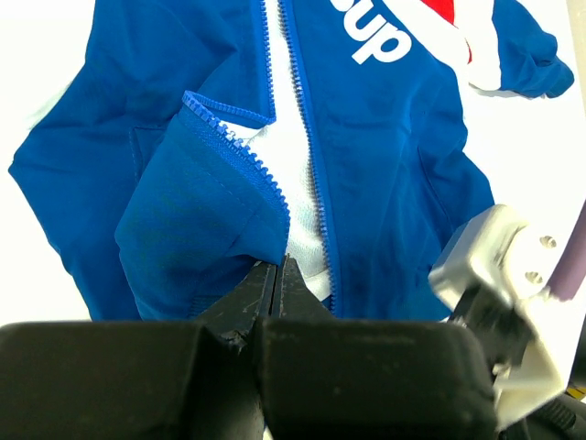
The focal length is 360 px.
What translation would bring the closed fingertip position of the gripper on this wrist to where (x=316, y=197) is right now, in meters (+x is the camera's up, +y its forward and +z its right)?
(0.035, 0.113, 0.023)

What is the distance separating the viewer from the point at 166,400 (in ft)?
0.103

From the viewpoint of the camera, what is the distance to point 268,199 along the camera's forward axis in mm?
139

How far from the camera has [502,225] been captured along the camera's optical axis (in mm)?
126

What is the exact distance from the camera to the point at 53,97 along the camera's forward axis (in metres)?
0.181

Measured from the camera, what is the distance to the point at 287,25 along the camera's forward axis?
0.848ft

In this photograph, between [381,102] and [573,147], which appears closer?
[381,102]

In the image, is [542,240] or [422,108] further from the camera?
[422,108]

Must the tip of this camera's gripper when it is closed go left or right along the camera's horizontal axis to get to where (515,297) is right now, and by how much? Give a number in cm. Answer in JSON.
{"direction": "right", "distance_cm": 7.5}

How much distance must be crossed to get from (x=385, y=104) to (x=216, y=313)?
0.800 ft

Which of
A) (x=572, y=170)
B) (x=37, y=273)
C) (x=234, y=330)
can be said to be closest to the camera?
(x=234, y=330)

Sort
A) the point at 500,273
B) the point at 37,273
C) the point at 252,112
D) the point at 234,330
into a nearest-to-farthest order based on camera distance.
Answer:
the point at 234,330
the point at 500,273
the point at 37,273
the point at 252,112

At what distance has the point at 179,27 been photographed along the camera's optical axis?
213 millimetres

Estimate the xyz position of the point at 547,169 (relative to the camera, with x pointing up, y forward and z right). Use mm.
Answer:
(74, 488, 348)

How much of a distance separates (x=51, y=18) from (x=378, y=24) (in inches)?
8.90

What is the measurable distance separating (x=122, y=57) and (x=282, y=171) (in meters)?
0.116

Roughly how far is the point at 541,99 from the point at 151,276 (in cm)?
57.1

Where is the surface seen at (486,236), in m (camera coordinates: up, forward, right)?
(-0.005, 0.124, 0.067)

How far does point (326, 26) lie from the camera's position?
271 mm

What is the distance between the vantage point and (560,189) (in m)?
0.507

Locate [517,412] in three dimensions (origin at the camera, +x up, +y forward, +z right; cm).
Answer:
(-7.1, 13.3, 8.4)

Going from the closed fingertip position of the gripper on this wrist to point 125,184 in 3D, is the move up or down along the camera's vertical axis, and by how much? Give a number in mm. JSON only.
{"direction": "up", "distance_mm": 38}

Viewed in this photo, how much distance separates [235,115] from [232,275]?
0.116 m

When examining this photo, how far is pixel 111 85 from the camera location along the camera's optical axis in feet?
0.641

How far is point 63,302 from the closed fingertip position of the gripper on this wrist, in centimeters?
11.2

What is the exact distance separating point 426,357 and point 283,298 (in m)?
0.066

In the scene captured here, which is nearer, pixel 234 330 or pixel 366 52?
pixel 234 330
